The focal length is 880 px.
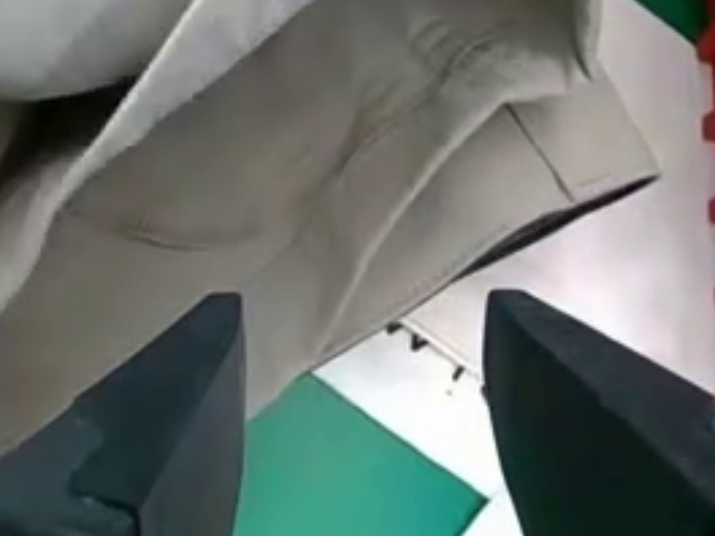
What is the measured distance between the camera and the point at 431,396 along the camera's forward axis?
293 mm

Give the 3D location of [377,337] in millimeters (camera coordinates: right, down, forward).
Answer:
(6, 22, 290)

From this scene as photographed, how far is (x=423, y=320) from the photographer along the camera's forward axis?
295mm

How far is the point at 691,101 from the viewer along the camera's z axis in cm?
34.2

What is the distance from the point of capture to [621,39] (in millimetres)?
338

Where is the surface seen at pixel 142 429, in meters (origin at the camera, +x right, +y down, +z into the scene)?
(-0.017, 0.013, 0.068)

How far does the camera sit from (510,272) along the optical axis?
12.10 inches

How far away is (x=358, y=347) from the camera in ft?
0.943

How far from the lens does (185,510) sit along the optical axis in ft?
0.226

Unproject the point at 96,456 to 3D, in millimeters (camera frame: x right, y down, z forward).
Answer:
(-19, 14, 65)

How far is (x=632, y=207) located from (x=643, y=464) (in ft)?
0.878

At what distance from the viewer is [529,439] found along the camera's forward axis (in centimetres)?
9.6

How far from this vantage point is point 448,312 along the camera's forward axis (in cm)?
29.8

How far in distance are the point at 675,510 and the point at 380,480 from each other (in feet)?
0.729

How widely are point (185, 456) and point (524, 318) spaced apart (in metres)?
0.044
